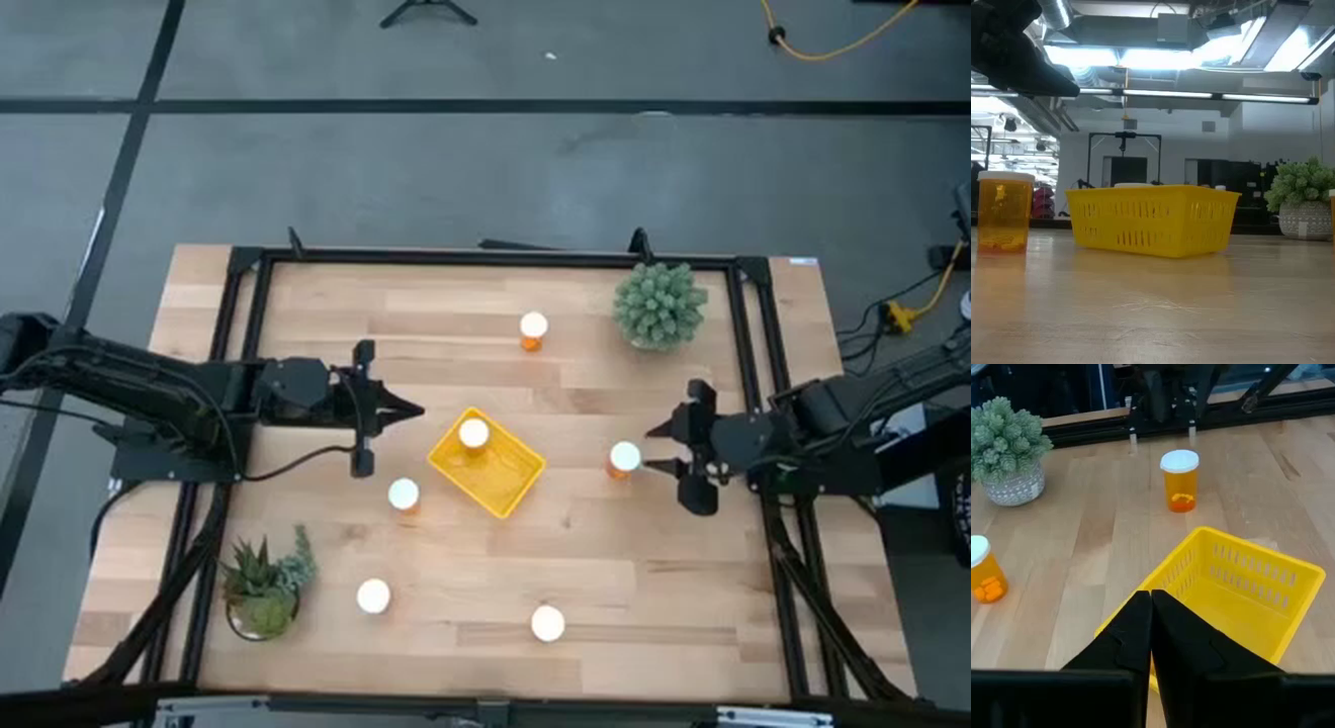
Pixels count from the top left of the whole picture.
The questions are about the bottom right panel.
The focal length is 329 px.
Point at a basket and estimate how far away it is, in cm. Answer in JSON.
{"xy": [1232, 591], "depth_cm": 31.1}
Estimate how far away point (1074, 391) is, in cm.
91.4
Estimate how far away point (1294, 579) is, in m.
0.263
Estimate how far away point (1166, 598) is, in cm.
9.8
